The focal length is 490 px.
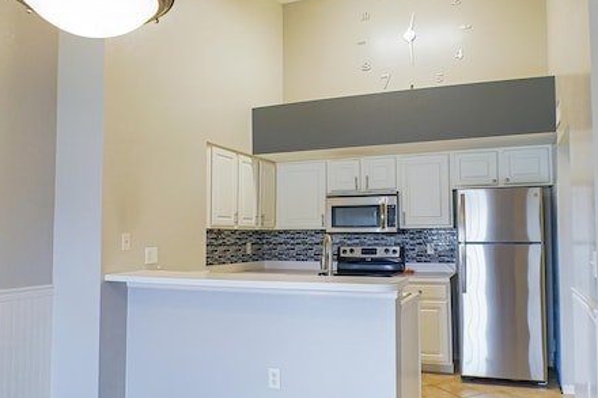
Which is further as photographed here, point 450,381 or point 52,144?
point 450,381

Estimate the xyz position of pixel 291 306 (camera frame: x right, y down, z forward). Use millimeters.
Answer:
(-40, 600, 2716)

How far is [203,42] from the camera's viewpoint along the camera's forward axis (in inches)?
159

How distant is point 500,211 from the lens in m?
4.09

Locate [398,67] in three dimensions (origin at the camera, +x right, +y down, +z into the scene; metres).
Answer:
(1.02, -1.34, 5.01)

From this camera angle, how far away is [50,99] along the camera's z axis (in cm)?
333

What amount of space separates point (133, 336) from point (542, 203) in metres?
3.31

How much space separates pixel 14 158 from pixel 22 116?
28cm

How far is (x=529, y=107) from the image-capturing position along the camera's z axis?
13.0ft

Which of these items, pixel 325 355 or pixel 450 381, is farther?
pixel 450 381

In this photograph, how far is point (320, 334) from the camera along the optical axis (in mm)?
2632

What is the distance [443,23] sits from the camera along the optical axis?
15.8 ft

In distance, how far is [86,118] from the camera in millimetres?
3193

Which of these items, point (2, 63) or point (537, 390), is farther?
point (537, 390)

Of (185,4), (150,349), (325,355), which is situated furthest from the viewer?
(185,4)

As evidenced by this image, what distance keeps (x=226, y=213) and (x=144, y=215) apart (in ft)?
3.34

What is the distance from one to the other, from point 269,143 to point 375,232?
1.38 meters

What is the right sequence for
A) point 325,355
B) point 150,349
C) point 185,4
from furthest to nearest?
point 185,4 → point 150,349 → point 325,355

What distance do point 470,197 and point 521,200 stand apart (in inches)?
15.7

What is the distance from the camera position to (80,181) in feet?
10.5

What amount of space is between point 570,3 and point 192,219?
2.92 m

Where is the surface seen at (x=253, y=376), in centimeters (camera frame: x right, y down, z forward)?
(-26, 103, 280)

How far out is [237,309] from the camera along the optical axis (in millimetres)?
2866
